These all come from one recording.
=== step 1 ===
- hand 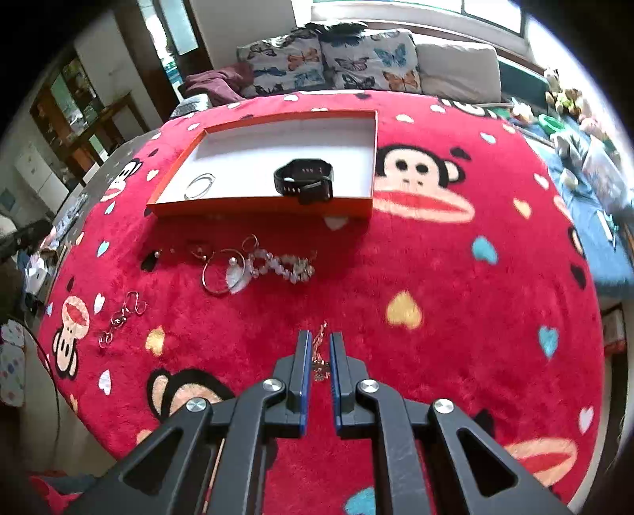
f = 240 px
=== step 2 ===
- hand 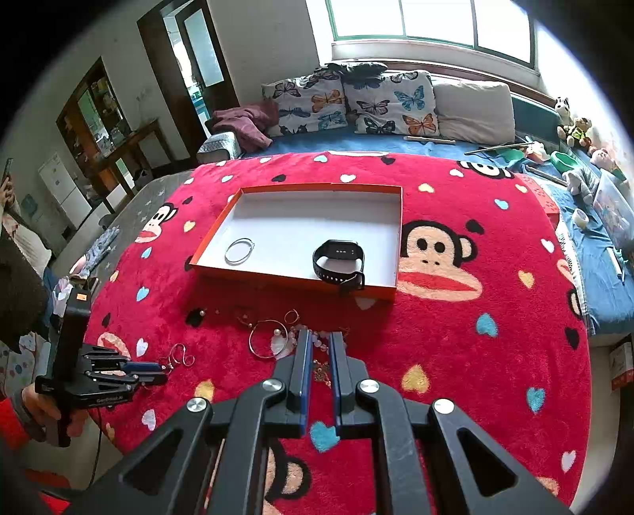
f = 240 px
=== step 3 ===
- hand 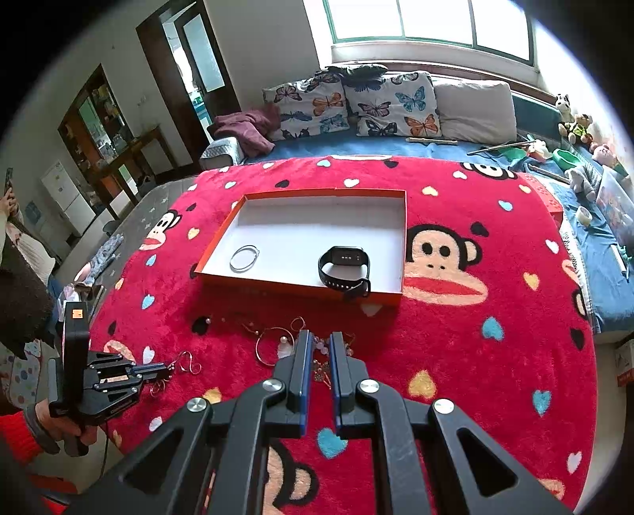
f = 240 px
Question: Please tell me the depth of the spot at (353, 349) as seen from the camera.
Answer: 251 mm

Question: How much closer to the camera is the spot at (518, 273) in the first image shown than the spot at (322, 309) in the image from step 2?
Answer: 103 mm

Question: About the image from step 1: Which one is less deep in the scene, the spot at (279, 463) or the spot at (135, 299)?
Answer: the spot at (279, 463)

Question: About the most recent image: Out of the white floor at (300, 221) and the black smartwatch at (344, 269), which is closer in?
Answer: the black smartwatch

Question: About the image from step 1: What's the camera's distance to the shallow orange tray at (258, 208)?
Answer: 240 mm

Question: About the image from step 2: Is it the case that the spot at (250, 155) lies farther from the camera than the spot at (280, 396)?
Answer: yes

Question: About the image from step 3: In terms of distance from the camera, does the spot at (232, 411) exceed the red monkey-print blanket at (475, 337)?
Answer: no

